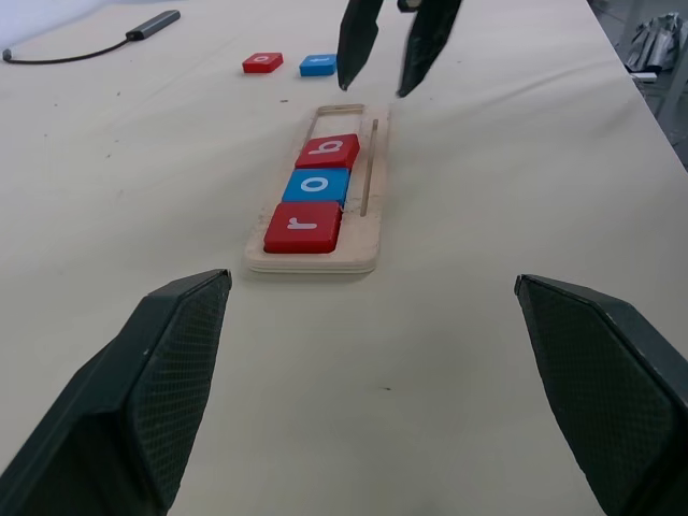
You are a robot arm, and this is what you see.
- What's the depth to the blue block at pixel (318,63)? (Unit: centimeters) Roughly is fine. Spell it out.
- thirty-nine centimetres
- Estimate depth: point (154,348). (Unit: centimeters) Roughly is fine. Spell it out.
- six centimetres
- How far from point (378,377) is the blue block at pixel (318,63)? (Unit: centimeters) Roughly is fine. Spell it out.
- thirty-three centimetres
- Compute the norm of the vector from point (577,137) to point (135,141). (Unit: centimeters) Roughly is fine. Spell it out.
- thirty-two centimetres
